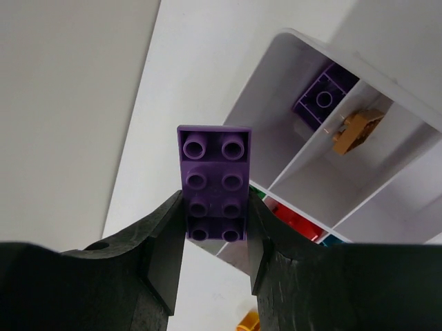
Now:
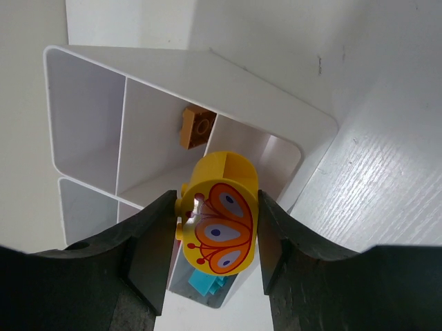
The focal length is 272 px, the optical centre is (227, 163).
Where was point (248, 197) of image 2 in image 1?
moved
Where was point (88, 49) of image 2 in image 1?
[312, 39]
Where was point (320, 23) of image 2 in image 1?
out of view
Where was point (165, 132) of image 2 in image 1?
[328, 134]
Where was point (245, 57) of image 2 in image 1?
[400, 70]
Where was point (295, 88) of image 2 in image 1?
out of view
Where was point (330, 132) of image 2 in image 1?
out of view
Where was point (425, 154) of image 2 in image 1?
out of view
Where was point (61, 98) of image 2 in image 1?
[254, 82]
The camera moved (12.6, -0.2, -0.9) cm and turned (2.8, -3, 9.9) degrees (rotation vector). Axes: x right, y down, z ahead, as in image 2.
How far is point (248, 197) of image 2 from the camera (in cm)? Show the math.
Match in image 1: it moved, so can't triangulate
Depth: about 12.9 cm
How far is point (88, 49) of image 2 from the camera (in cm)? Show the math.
Match in image 1: (312, 39)
Lens distortion: small
Without the rotation = (312, 39) rotated by (-2.8, 3, -9.9) degrees = (304, 39)
Parallax in x = 304 - 88 = 216 px
Pixels from centre = 304 - 227 = 77 px
Depth = (focal length * move right - pixels from centre * move ahead) / parallax = (272 * 12.6 - 77 * (-0.9)) / 216 = (3427.2 - (-69.3)) / 216 = 3496.5 / 216 = 16.2 cm
